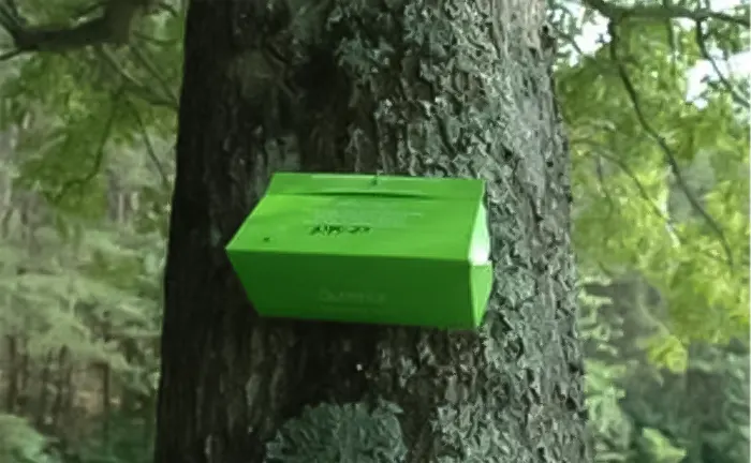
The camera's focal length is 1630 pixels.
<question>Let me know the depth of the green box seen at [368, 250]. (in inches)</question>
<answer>48.2</answer>
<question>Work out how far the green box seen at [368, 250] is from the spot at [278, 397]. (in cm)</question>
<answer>17.5</answer>
